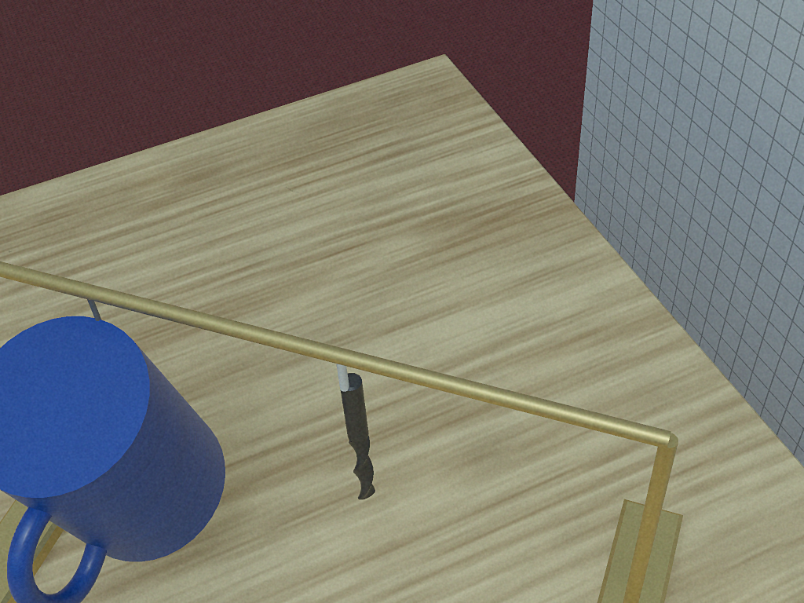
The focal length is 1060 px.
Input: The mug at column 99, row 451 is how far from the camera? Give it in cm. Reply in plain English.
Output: From the viewpoint of this photo, the mug at column 99, row 451 is 41.1 centimeters away.
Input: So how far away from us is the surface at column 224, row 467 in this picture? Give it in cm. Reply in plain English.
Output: The depth of the surface at column 224, row 467 is 50.9 centimeters.
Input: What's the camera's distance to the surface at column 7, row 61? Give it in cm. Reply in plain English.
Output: The surface at column 7, row 61 is at a depth of 250.2 centimeters.
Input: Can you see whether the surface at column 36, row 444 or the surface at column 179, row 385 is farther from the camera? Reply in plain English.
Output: In terms of distance to the camera, between the surface at column 36, row 444 and the surface at column 179, row 385 the larger belongs to the surface at column 179, row 385.
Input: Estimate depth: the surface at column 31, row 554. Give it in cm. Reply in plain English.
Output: The camera is separated from the surface at column 31, row 554 by 42.3 centimeters.
